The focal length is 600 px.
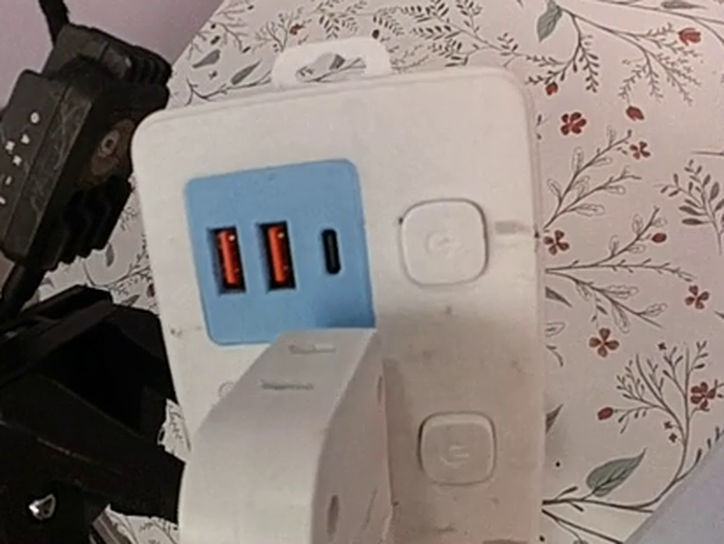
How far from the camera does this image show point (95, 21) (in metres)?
0.52

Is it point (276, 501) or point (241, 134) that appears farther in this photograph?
point (241, 134)

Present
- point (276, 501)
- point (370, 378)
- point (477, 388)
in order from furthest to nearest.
point (477, 388) > point (370, 378) > point (276, 501)

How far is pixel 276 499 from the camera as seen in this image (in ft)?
0.21

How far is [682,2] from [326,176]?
0.36 metres

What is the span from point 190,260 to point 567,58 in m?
0.33

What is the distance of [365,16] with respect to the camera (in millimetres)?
457

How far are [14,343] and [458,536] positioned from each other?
11.7 cm

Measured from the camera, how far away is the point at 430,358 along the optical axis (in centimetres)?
11.3

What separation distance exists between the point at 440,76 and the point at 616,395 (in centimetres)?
22.7

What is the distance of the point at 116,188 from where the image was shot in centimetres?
13.6

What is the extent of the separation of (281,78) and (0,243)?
73mm

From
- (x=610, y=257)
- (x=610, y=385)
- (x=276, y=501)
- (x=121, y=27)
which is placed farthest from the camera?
(x=121, y=27)

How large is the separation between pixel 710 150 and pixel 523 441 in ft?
0.88

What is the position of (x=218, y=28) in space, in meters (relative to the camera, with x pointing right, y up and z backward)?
(-0.138, 0.239, -0.544)

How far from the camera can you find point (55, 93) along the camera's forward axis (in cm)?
10.7

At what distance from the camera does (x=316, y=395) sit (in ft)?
0.25

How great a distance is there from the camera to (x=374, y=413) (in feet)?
0.31

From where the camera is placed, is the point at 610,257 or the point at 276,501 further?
the point at 610,257

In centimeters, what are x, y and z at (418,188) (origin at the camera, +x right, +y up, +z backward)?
(1.0, 1.5, -10.5)

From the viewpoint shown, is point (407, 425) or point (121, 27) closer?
point (407, 425)

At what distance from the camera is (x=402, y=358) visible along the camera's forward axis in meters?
0.11

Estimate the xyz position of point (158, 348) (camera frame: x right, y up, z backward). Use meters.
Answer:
(-0.056, -0.021, -0.159)
